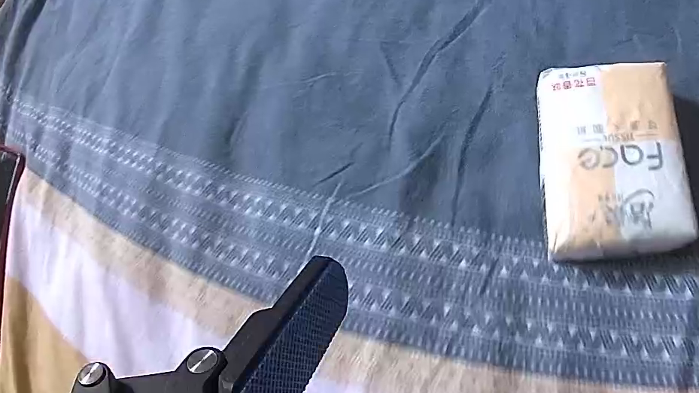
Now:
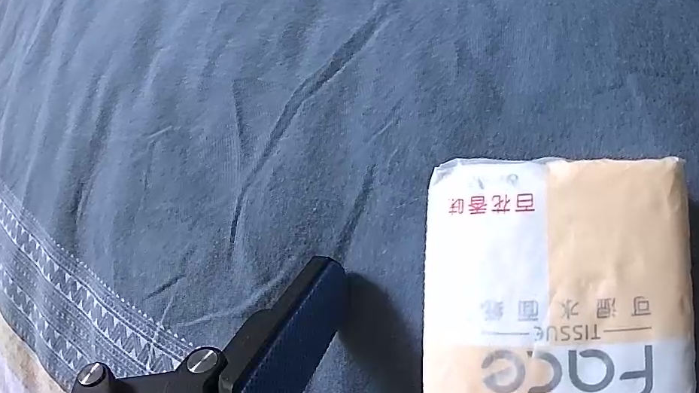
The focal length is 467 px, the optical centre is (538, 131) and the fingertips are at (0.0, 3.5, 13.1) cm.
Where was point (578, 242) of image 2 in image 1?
[618, 97]
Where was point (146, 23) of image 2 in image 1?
[278, 8]
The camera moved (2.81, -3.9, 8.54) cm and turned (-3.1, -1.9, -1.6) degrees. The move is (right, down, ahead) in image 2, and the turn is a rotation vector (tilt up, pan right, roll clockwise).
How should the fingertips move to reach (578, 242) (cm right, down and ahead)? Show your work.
Same point in image 1: (618, 97)
Lens distortion: small
Corrected for the turn = (618, 97) rotated by (3.1, 1.9, 1.6) degrees = (636, 74)
Disparity in y = 74 - 242 = -168 px
Pixels from centre = 74 - 131 = -57 px
Depth = (focal length · move down - pixels from centre · move ahead) / disparity = (467 · (-3.9) - (-57) · 8.54) / (-168) = (-1821.3 - (-486.78)) / (-168) = -1334.52 / (-168) = 7.9 cm
Right of the camera = (x - centre x) · depth / focal length = (578 - 538) · 7.9 / 467 = 0.7 cm
Down from the camera = (y - centre y) · depth / focal length = (242 - 131) · 7.9 / 467 = 1.9 cm
Offset = (right, down, depth) - fingertips = (0.7, 1.9, 7.9) - (0.0, 3.5, 13.1) = (0.7, -1.6, -5.2) cm
Between the fingers? no
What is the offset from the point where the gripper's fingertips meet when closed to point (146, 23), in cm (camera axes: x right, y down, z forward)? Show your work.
Same point in image 1: (278, 8)
Lens distortion: too large to triangulate
Depth ≈ 13.7 cm
Right of the camera ≈ -16.2 cm
Down from the camera ≈ -4.4 cm
Offset = (right, down, depth) - fingertips = (-16.2, -4.4, 13.7) - (0.0, 3.5, 13.1) = (-16.2, -7.9, 0.6) cm
Between the fingers? no
